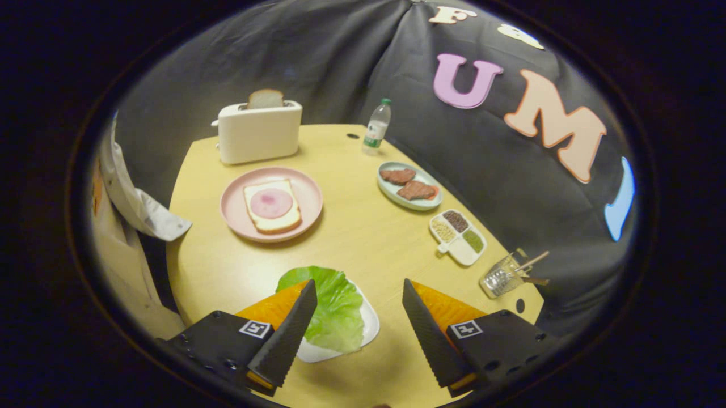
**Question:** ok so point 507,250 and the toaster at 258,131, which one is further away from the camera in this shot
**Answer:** Point 507,250.

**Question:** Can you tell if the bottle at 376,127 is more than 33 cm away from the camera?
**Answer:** Yes.

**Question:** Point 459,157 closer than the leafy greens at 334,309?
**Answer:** No.

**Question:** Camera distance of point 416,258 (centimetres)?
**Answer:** 35.6 cm.

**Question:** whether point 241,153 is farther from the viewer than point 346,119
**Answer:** No.

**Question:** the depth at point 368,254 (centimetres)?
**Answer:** 33.6 cm.

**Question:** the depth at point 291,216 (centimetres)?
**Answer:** 31.1 cm.

